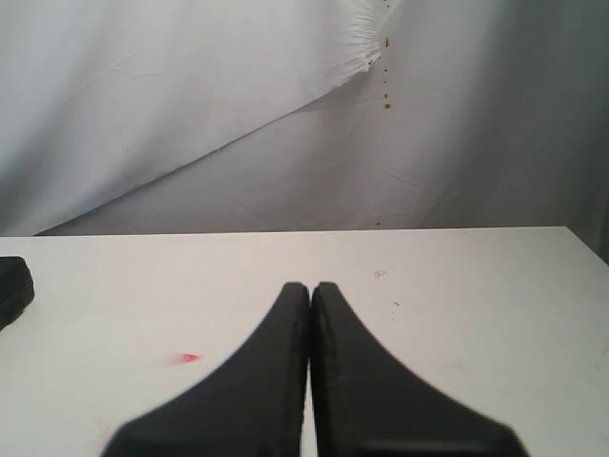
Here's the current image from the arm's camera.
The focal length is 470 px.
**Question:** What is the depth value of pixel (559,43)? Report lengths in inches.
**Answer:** That's 33.5 in.

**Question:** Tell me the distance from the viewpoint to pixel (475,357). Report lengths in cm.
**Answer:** About 44.8 cm.

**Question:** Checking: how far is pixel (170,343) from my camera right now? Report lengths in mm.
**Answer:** Looks like 485 mm.

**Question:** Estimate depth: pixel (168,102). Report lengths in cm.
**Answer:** 90.5 cm or so.

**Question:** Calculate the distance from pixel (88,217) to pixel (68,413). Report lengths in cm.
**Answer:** Best guess: 68.6 cm.

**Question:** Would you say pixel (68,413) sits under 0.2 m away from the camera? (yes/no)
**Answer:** no

